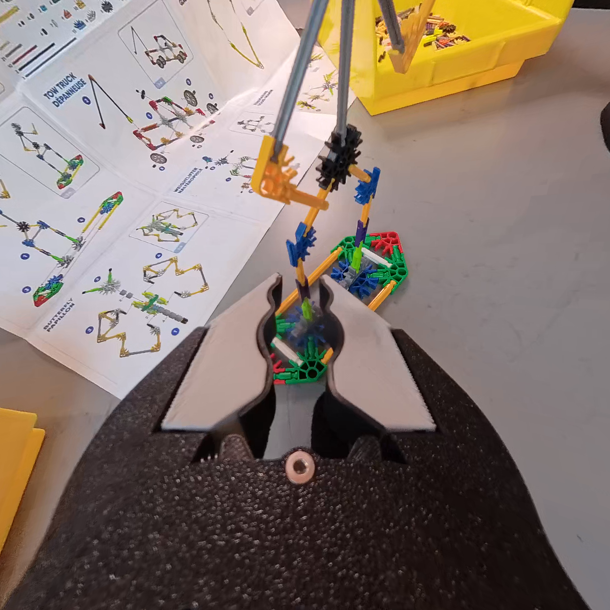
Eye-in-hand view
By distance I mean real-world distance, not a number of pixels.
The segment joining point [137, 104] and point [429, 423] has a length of 0.417 m.
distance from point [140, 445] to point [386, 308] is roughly 0.176 m
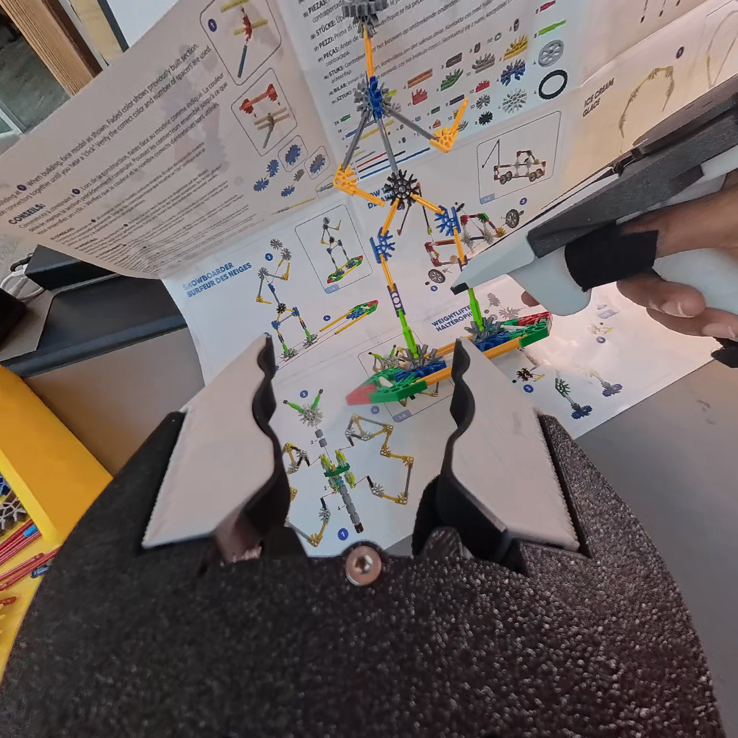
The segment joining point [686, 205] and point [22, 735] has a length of 0.229 m.
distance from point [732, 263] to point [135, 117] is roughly 0.297 m
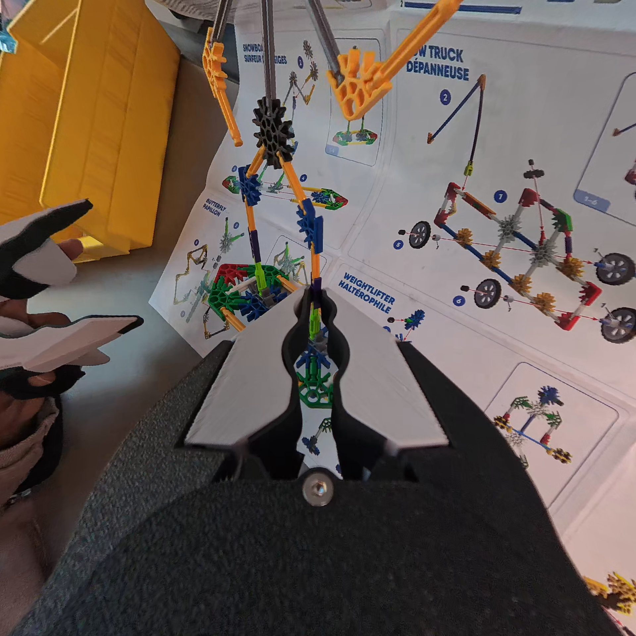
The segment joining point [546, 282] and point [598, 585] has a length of 0.152 m.
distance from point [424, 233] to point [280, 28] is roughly 0.179 m
